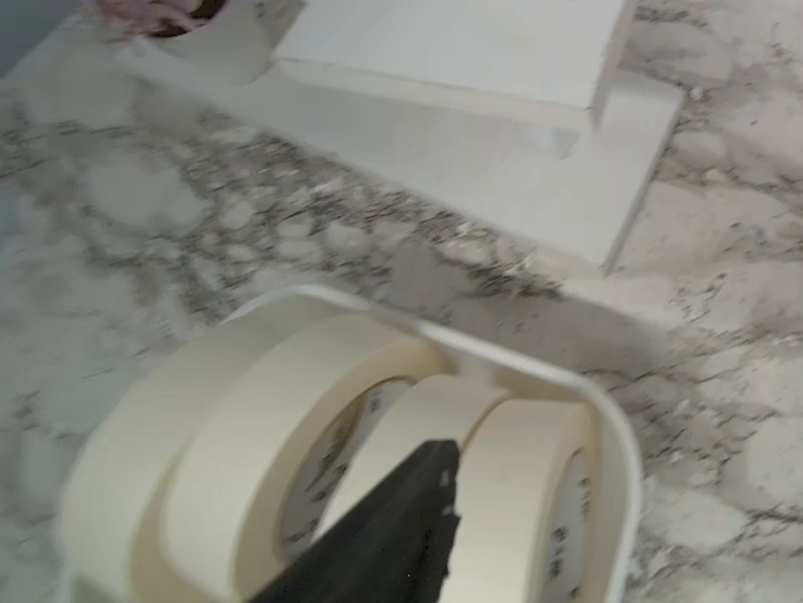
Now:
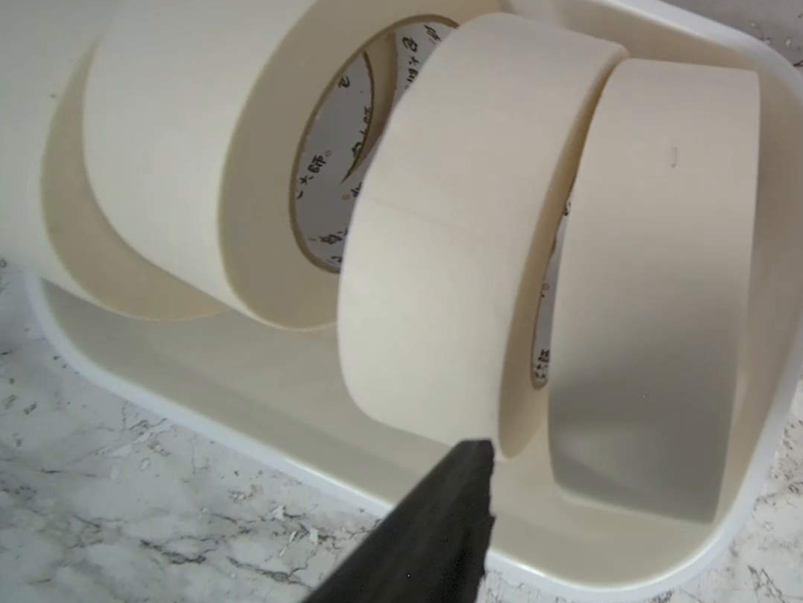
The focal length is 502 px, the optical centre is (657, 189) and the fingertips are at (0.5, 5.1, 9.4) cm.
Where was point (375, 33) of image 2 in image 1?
[357, 395]
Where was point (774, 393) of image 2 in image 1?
out of view
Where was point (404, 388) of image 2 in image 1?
out of view
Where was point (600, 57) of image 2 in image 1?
[488, 401]
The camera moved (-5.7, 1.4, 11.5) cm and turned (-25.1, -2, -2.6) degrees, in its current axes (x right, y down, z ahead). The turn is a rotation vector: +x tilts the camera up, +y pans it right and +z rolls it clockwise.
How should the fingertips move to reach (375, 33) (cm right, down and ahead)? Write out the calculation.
Match in image 1: (357, 395)
Lens distortion: small, but non-square pixels can throw off triangulation
Depth ≈ 12.6 cm
Right of the camera ≈ -7.1 cm
Down from the camera ≈ -3.6 cm
Offset = (right, down, depth) - fingertips = (-7.1, -3.6, 12.6) - (0.5, 5.1, 9.4) = (-7.6, -8.7, 3.2) cm
Between the fingers? no
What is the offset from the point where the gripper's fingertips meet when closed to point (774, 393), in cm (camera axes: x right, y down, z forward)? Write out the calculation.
Match in image 1: out of view, so can't triangulate
Depth ≈ 14.6 cm
Right of the camera ≈ 3.4 cm
Down from the camera ≈ 5.5 cm
Offset = (right, down, depth) - fingertips = (3.4, 5.5, 14.6) - (0.5, 5.1, 9.4) = (2.9, 0.4, 5.2) cm
Between the fingers? no
